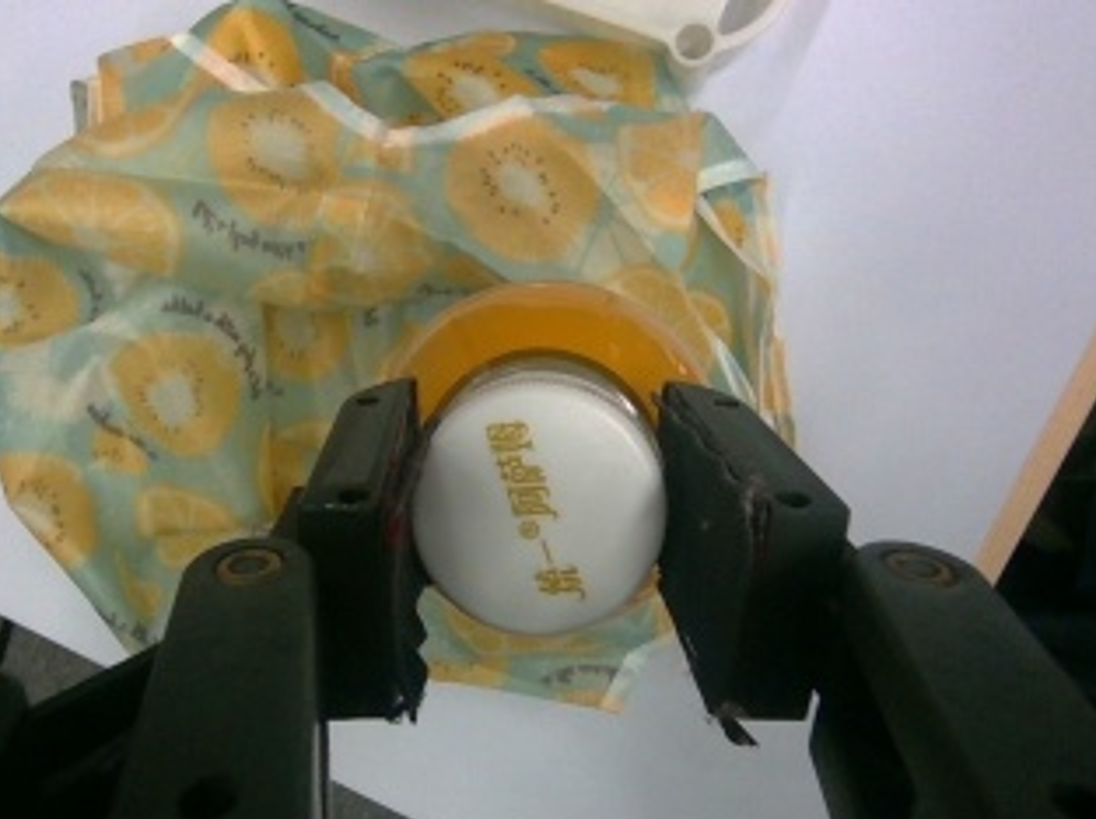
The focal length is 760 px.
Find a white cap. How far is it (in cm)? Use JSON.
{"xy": [537, 502], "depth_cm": 9.4}
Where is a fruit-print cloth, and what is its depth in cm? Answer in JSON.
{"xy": [316, 176], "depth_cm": 24.2}
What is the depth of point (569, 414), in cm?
9.2
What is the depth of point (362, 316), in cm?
30.6
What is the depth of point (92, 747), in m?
0.07
